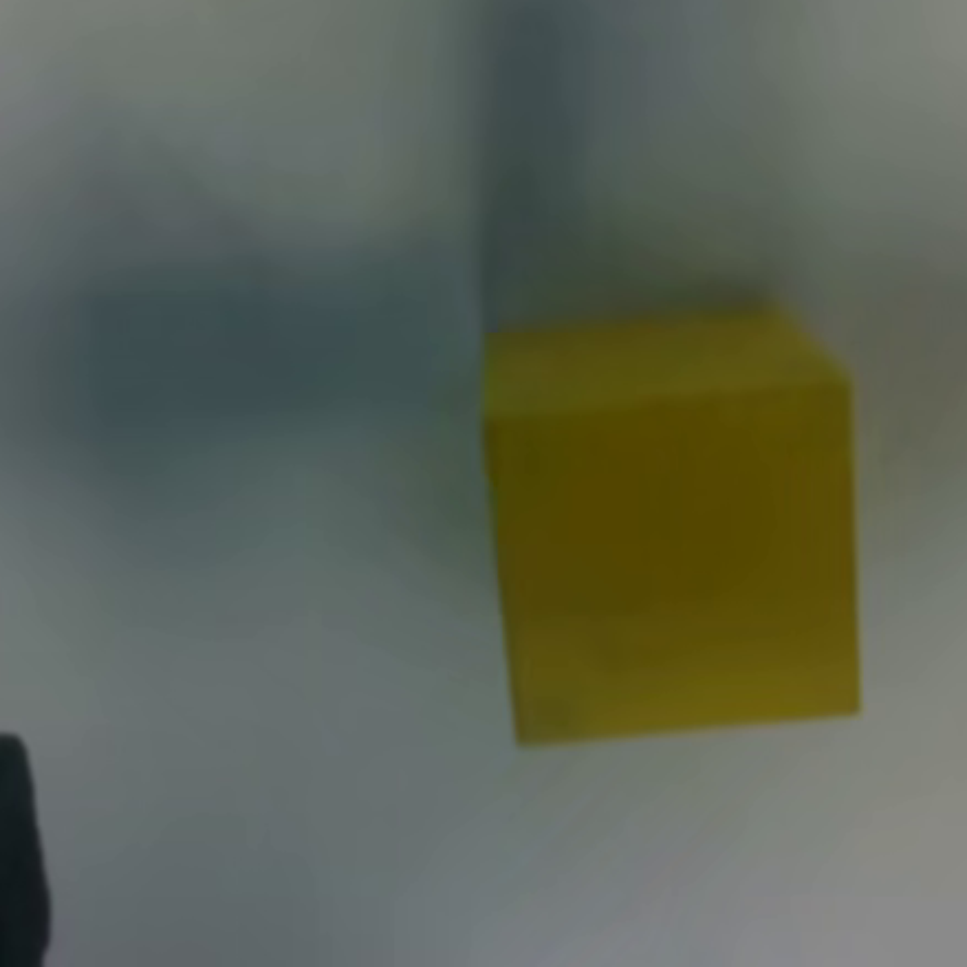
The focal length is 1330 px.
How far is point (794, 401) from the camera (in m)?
0.14
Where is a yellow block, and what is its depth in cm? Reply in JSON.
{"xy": [670, 472], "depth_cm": 14.7}
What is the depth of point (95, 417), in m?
0.19
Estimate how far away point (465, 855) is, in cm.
20.7
